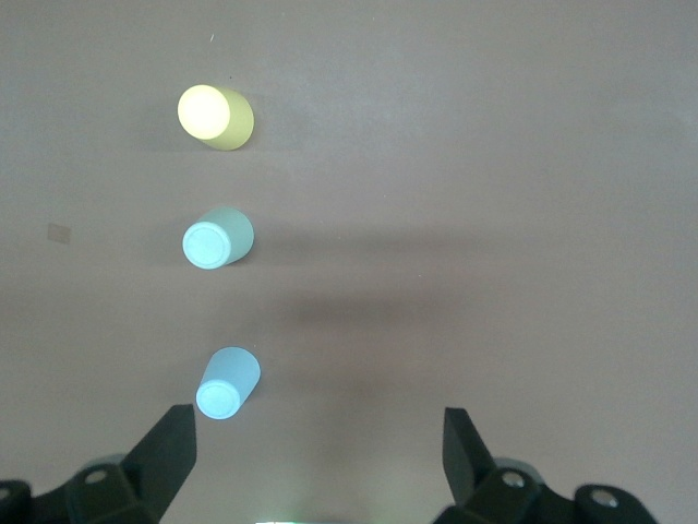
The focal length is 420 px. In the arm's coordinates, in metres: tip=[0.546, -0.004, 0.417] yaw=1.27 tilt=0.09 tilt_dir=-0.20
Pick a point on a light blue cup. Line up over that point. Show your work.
Light blue cup: at (229, 382)
Going straight down, the gripper lands at: (338, 245)
Gap right in the image ≈ -0.139 m
Gap up in the image ≈ -0.163 m
Image right, in the arm's axes = (cos(yaw), sin(yaw)) = (cos(1.27), sin(1.27)) = (0.296, 0.955)
Image up, in the arm's axes = (-sin(yaw), cos(yaw)) = (-0.955, 0.296)
Move = gap right × image right + gap up × image up = -0.139 × (0.296, 0.955) + (-0.163) × (-0.955, 0.296) = (0.115, -0.181) m
Target = tip + move = (0.546, -0.004) + (0.115, -0.181) = (0.661, -0.185) m
Distance to move = √(0.115² + (-0.181)²) = 0.214 m
Lined up to begin with (within 0.02 m)? 0.214 ≥ 0.02, so no
